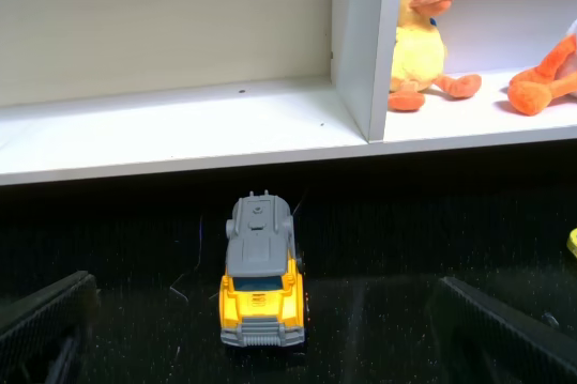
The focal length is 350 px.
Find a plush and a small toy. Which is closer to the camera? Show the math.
Plush: at (420, 51), depth: about 32.7 cm
Small toy: at (263, 318), depth: about 22.2 cm
Depths: 22.2 < 32.7
Closer to the camera: small toy
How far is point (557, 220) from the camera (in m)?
0.314
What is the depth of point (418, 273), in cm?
28.4
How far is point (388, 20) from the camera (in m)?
0.237
